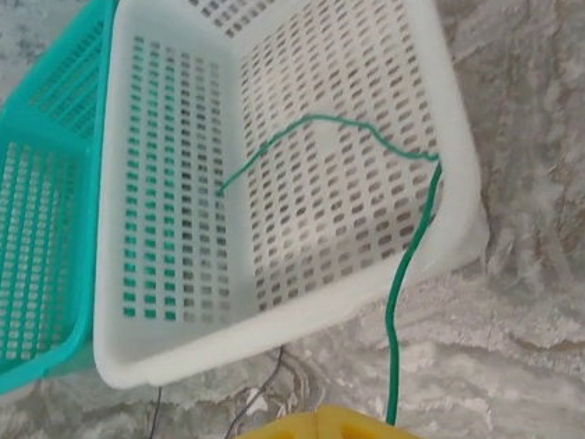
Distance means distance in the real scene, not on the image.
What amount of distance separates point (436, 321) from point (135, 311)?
0.629ft

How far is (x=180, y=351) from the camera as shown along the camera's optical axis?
27.9cm

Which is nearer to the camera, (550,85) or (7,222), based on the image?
(550,85)

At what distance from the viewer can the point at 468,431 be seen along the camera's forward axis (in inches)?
10.67

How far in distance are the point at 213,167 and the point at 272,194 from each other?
6.0 cm

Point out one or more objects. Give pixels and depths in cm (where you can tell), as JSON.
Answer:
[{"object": "green cable", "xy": [399, 272]}, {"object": "white basket", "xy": [266, 336], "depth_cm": 24.0}]

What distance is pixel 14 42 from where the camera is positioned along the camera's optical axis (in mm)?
619

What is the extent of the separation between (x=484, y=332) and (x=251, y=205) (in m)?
0.215

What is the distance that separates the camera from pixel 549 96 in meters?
0.290

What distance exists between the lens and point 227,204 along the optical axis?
43.6cm

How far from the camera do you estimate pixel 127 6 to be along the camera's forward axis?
46.8 cm

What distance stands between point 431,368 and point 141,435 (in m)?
0.282

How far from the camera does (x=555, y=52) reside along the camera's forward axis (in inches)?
11.61

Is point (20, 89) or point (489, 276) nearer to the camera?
point (489, 276)

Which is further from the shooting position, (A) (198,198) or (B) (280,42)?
(B) (280,42)

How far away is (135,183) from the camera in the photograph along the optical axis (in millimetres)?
402

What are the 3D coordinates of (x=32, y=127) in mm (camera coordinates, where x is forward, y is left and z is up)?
(654, 308, 109)

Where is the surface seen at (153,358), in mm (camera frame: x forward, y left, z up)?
(294, 75, -75)
